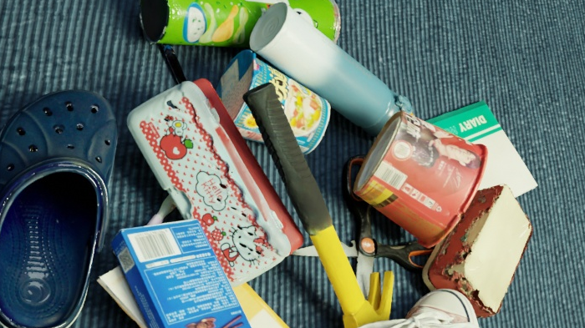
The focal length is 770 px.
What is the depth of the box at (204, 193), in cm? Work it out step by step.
Opposite edges: (161, 93), (267, 271)
Actual size parallel to the image plane ≈ 20.8 cm
Size in the image = √((267 - 161)² + (271 - 93)²) = 207 px
Distance from the camera = focal length × actual size / size in the image = 770 × 20.8 / 207 = 77.4 cm
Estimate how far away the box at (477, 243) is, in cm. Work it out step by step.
Opposite edges: (505, 186), (448, 289)
Actual size parallel to the image plane ≈ 14.4 cm
Size in the image = √((505 - 448)² + (289 - 186)²) = 118 px
Distance from the camera = focal length × actual size / size in the image = 770 × 14.4 / 118 = 94.0 cm
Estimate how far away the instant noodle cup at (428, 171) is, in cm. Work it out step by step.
Opposite edges: (481, 145), (424, 246)
Actual size parallel to the image plane ≈ 13.3 cm
Size in the image = √((481 - 424)² + (246 - 145)²) = 116 px
Distance from the camera = focal length × actual size / size in the image = 770 × 13.3 / 116 = 88.3 cm
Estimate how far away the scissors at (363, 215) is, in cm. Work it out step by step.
Opposite edges: (359, 156), (411, 270)
Actual size parallel to the image plane ≈ 14.8 cm
Size in the image = √((411 - 359)² + (270 - 156)²) = 125 px
Distance from the camera = focal length × actual size / size in the image = 770 × 14.8 / 125 = 91.2 cm
